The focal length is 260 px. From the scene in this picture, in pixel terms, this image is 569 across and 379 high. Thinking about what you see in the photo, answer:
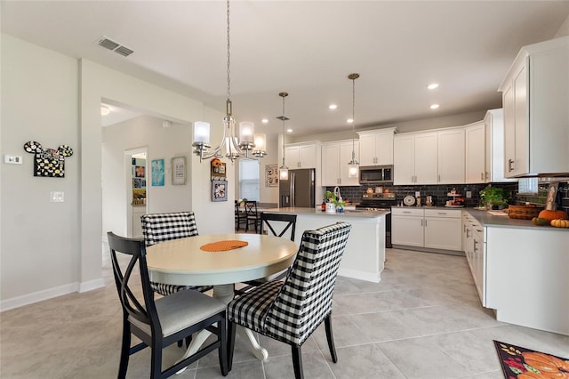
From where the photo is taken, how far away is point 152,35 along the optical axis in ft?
8.19

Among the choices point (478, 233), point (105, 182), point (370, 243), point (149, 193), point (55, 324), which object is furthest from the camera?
point (105, 182)

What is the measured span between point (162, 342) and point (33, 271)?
246 centimetres

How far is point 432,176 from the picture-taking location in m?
4.98

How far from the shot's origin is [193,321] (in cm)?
142

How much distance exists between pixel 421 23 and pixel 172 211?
14.3 feet

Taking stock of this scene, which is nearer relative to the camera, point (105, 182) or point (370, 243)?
point (370, 243)

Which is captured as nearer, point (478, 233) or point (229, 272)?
point (229, 272)

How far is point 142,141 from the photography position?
529cm

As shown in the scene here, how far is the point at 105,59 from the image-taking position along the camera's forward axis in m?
2.99

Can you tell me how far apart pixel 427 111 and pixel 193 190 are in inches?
176

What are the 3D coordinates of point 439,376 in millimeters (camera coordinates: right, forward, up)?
(967, 1620, -1166)

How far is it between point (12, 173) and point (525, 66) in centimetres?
479

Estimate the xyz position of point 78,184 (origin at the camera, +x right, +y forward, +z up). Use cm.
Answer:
(-239, 302, 6)

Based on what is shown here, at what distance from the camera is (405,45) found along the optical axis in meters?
2.67

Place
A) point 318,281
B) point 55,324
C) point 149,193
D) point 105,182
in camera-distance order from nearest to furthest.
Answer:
point 318,281
point 55,324
point 149,193
point 105,182

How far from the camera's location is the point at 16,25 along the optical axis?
2.40 metres

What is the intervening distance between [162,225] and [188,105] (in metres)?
2.51

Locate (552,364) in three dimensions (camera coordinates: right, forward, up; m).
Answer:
(1.78, 1.72, -1.16)

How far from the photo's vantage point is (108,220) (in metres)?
6.31

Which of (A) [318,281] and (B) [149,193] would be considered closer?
(A) [318,281]

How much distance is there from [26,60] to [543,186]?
19.0 ft

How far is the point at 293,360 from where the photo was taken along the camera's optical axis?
1400 mm
